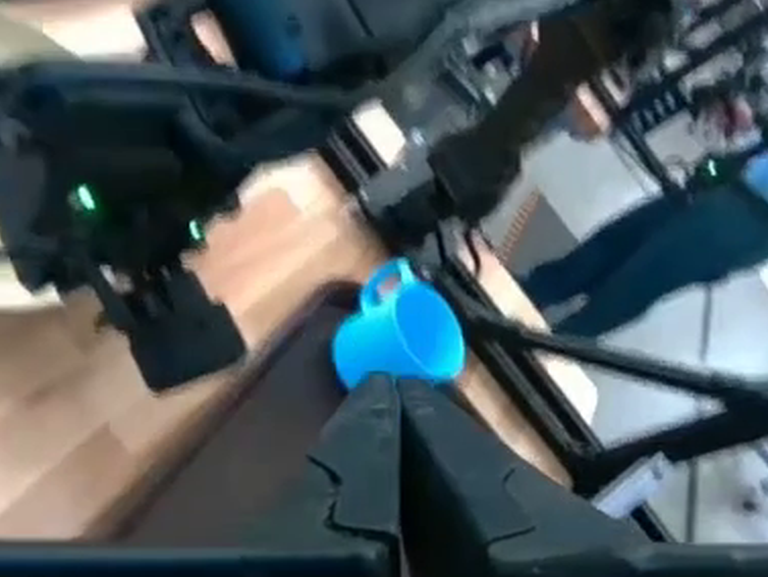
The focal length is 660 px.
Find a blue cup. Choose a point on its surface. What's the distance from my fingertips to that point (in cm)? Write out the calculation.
Where the fingertips would meet: pixel (401, 410), depth ≈ 11.0 cm
Blue cup: pixel (398, 339), depth ≈ 53.9 cm
Ahead = object depth - fingertip depth = 53.9 - 11.0 = 42.9 cm
Right of the fingertips ≈ 3.7 cm
Down from the fingertips ≈ 1.7 cm
Total distance = √(ahead² + right² + down²) = √(42.9² + 3.7² + 1.7²) = 43.1 cm
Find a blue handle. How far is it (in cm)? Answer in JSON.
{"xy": [398, 268], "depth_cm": 61.3}
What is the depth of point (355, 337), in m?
0.575
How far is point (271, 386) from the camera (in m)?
0.543
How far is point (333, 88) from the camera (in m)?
0.266
